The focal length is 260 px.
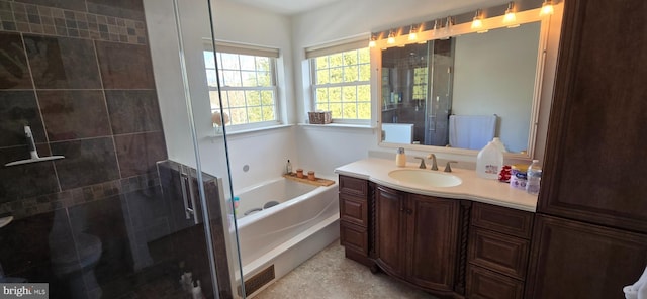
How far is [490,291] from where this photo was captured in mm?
1479

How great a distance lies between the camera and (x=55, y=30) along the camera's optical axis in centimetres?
144

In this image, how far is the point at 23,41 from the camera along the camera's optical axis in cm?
136

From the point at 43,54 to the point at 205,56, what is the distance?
85cm

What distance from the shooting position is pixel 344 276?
204cm

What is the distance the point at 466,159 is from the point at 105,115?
255 centimetres

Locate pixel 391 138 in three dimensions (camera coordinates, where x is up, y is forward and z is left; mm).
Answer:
(100, 2420, -642)

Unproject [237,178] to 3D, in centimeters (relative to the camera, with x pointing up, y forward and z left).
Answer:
(-31, 278, 93)

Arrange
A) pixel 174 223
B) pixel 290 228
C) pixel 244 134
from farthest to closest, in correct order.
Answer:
1. pixel 244 134
2. pixel 290 228
3. pixel 174 223

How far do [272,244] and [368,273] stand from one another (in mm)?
802

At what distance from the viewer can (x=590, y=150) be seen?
3.66 feet

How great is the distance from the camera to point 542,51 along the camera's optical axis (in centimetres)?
161

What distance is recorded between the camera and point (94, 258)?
1681 millimetres

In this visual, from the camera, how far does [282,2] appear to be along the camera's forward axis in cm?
255

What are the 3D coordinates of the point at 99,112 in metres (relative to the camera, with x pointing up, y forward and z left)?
(0.23, 1.62, 1.41)

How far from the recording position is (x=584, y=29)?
3.49ft

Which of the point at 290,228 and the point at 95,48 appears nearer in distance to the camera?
the point at 95,48

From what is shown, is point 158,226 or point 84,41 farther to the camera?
point 158,226

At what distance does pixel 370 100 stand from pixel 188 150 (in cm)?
171

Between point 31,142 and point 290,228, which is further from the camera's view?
point 290,228

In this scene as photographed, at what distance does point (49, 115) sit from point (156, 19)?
845 millimetres

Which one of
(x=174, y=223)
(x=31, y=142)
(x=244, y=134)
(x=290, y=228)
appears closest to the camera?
(x=31, y=142)

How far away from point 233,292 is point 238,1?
2524 mm
